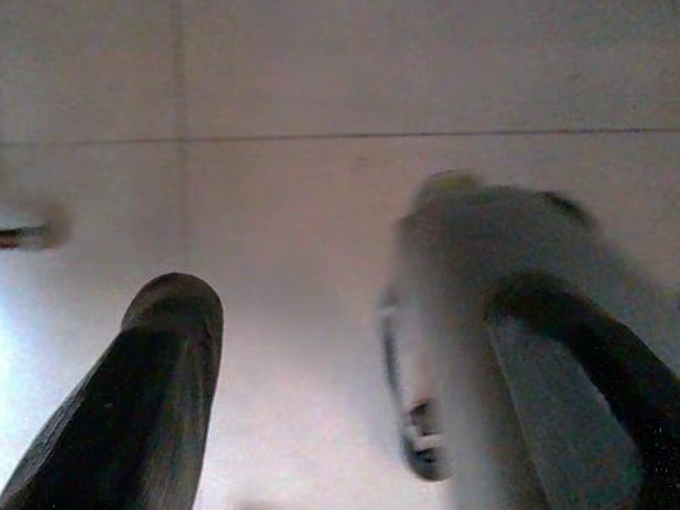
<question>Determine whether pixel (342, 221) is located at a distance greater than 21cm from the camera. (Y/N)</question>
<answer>Y.</answer>
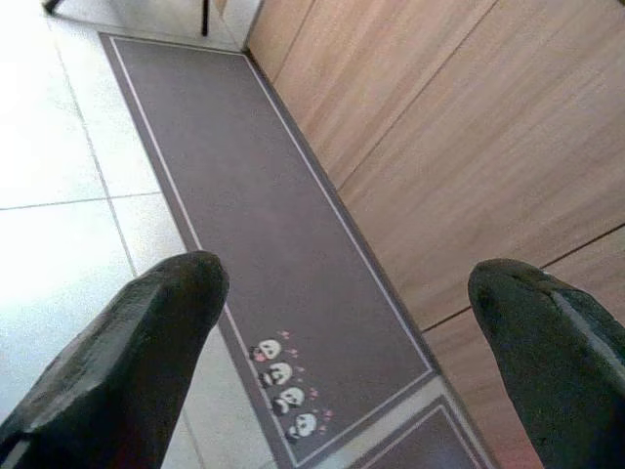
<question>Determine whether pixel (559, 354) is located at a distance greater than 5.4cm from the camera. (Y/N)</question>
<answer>Y.</answer>
